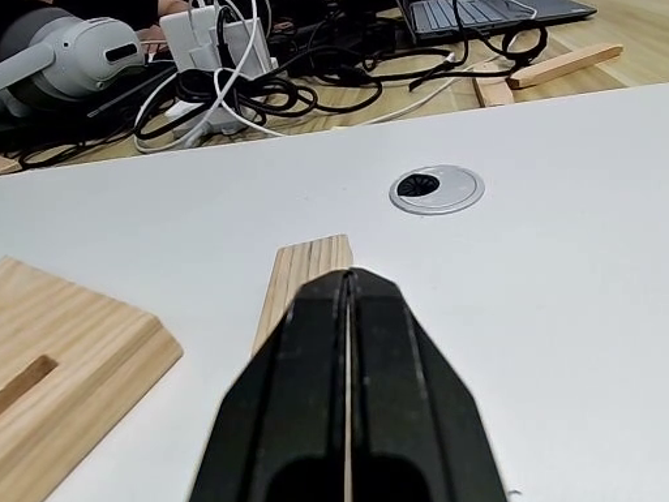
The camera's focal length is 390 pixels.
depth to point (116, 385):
158 millimeters
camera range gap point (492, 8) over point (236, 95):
240 millimeters
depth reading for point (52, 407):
140 millimeters
